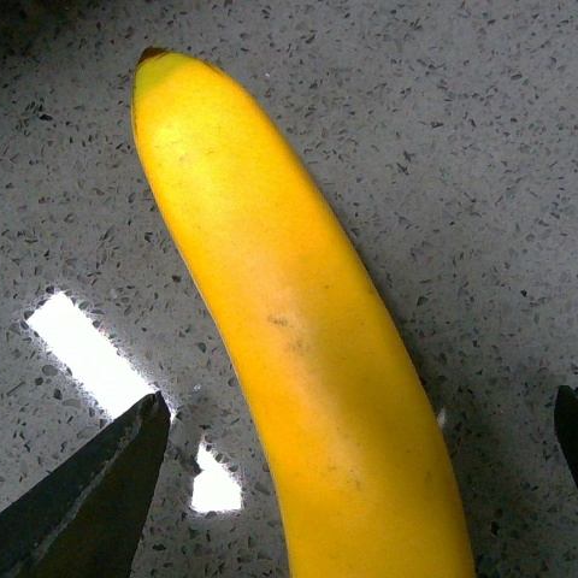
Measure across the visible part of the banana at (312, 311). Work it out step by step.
Physical size ≈ 3.5 cm
Opposite edges: (225, 343), (374, 289)
Apparent size = √((374 - 225)² + (343 - 289)²) = 158 px
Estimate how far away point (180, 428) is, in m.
0.12
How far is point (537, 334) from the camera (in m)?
0.14
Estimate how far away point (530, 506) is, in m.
0.12
